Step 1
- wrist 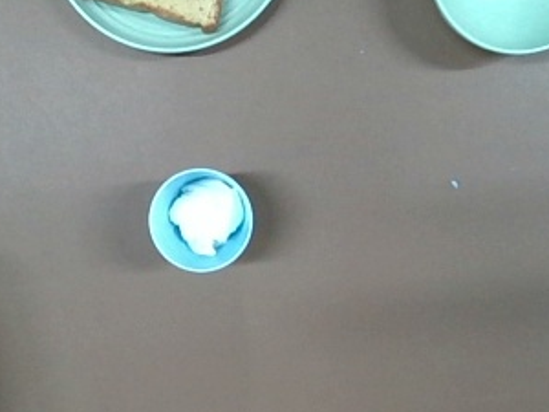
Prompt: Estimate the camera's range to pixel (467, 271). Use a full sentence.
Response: The z-distance from the camera to pixel (467, 271) is 24 inches.

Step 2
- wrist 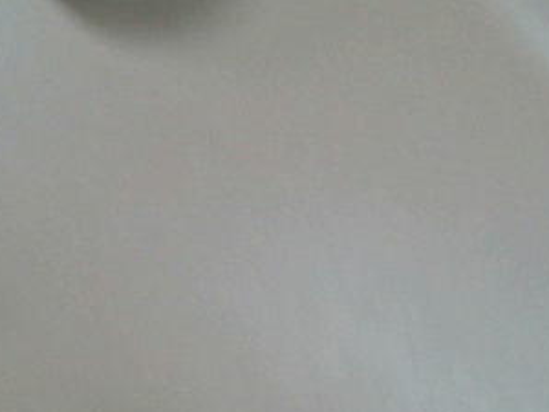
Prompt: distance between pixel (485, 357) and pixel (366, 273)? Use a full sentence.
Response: The straight-line distance between pixel (485, 357) and pixel (366, 273) is 4 inches.

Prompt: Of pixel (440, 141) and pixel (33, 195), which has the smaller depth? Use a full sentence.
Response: Comparing how far pixel (440, 141) and pixel (33, 195) are from the camera, the nearer is pixel (33, 195).

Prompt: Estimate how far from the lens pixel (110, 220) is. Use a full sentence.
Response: Pixel (110, 220) sits 17 inches from the camera.

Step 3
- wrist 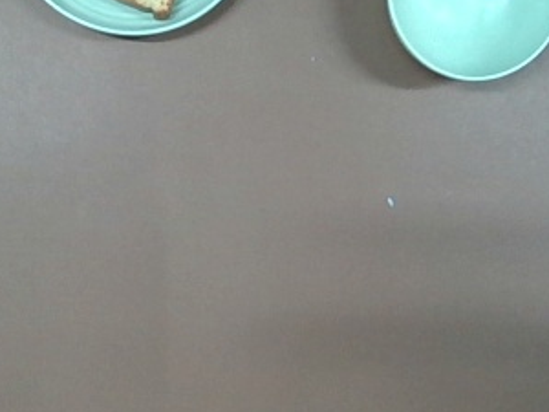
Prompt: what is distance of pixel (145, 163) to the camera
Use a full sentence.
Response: The estimated depth of pixel (145, 163) from the camera is 23 inches.

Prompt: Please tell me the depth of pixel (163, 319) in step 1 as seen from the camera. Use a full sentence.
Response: Measured from the camera, pixel (163, 319) in step 1 is 24 inches away.

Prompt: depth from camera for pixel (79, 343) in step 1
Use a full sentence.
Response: The range from the camera to pixel (79, 343) in step 1 is 24 inches.

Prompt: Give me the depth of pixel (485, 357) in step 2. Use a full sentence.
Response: From where the picture was taken, pixel (485, 357) in step 2 is about 19 inches away.

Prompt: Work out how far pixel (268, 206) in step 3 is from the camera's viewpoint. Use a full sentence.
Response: The distance between the camera and pixel (268, 206) in step 3 comes out to 23 inches.

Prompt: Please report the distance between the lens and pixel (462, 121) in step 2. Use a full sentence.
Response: Looking through the camera, pixel (462, 121) in step 2 is about 19 inches away.

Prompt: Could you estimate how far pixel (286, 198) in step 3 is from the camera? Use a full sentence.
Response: From where the picture was taken, pixel (286, 198) in step 3 is about 23 inches away.

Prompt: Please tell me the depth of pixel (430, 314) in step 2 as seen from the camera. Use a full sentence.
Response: The distance from the camera to pixel (430, 314) in step 2 is 19 inches.

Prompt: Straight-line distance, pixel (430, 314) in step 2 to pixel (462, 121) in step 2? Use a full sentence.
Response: The straight-line distance between pixel (430, 314) in step 2 and pixel (462, 121) in step 2 is 5 inches.

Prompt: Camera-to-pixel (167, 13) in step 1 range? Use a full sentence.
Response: In camera coordinates, pixel (167, 13) in step 1 has a depth of 22 inches.

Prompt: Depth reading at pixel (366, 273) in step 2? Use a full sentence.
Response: In camera coordinates, pixel (366, 273) in step 2 has a depth of 18 inches.

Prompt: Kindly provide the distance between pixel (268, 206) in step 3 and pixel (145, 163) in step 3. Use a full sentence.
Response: Measured in 3D, the distance from pixel (268, 206) in step 3 to pixel (145, 163) in step 3 is 4 inches.

